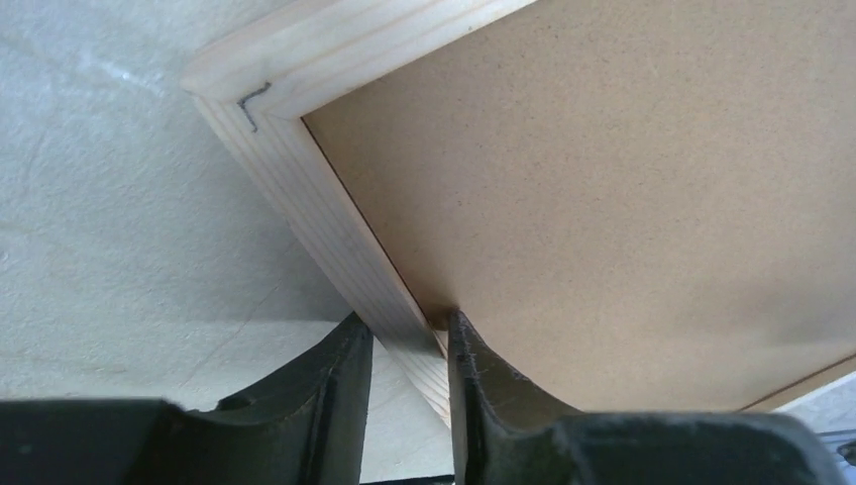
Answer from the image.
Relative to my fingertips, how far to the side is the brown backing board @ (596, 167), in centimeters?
From here, 5.9 centimetres to the right.
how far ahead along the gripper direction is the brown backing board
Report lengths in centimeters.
About 2.8 centimetres, forward only.
